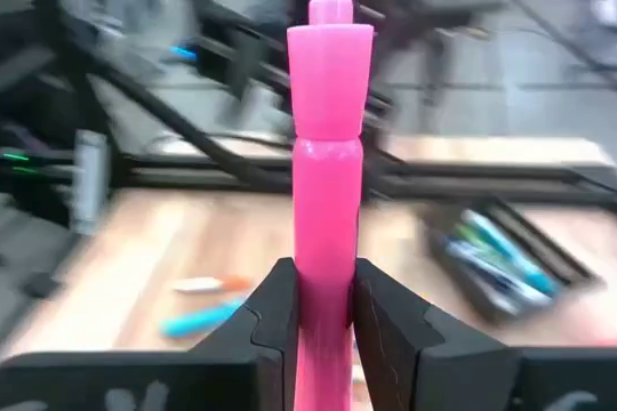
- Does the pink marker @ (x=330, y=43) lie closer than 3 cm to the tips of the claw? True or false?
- False
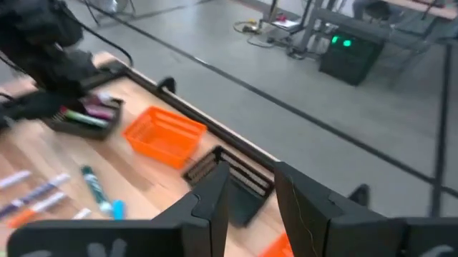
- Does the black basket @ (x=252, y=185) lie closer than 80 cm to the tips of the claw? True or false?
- True
